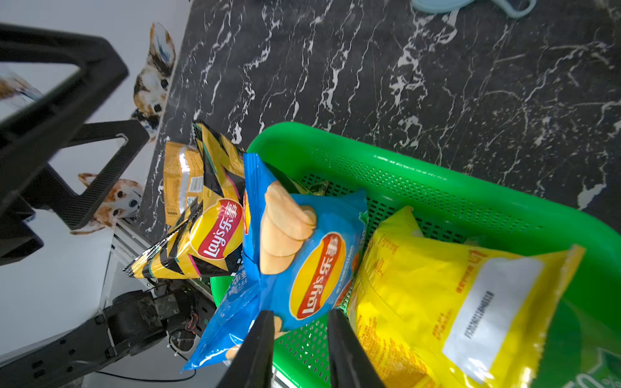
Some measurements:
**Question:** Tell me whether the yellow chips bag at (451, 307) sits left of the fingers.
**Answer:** no

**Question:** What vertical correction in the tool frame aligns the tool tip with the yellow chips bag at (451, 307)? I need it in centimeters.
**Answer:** Move the gripper 2.2 cm down.

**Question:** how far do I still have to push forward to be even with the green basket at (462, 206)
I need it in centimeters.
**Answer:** It's 13.6 cm.

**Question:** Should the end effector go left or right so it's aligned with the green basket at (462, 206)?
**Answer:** I'd say right.

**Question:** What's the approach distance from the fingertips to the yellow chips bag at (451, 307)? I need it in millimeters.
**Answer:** Looks like 24 mm.

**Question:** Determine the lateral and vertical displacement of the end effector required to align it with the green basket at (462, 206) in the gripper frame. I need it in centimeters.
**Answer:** It's 16.6 cm right and 2.1 cm down.

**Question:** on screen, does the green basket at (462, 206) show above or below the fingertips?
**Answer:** The green basket at (462, 206) appears above the fingertips in the picture.

